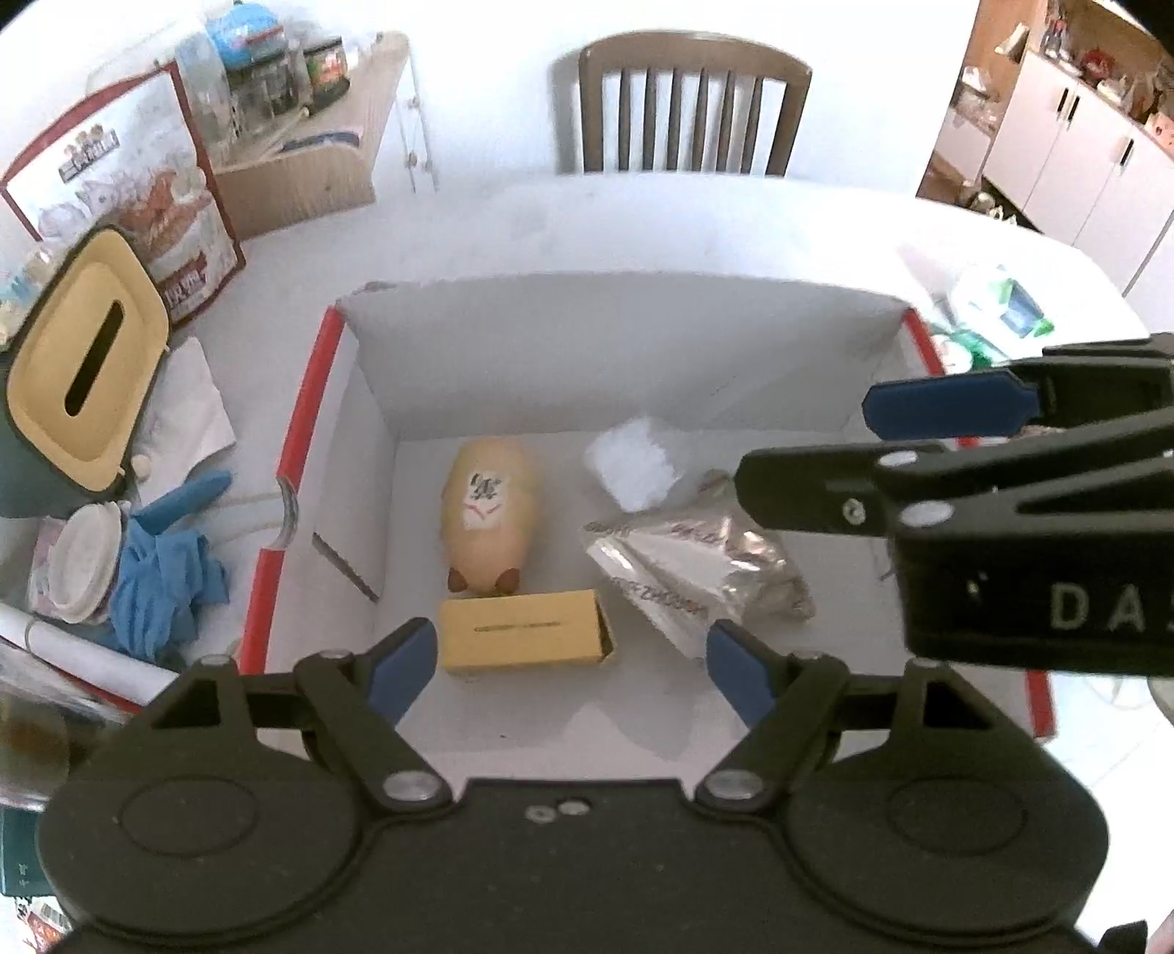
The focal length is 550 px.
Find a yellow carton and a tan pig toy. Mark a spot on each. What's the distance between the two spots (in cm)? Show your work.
Yellow carton: pixel (525, 630), depth ≈ 21.0 cm
Tan pig toy: pixel (492, 507), depth ≈ 21.8 cm
Offset in the image plane ≈ 5.0 cm
Depth offset = 21.8 - 21.0 = 0.8 cm
Distance = √(offset in the image plane² + depth offset²) = √(5.0² + 0.8²) = 5.1 cm
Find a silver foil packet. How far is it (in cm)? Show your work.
Position in the image: (698, 566)
Opposite edges: (628, 601), (776, 540)
Apparent size = √((776 - 628)² + (601 - 540)²) = 160 px
Actual size ≈ 6.8 cm
Distance = focal length × actual size / apparent size = 550 × 6.8 / 160 = 23.4 cm
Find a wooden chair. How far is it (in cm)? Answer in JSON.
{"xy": [695, 53], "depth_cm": 67.8}
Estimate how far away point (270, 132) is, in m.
0.476
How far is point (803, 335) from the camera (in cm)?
22.8
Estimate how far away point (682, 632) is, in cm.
21.2
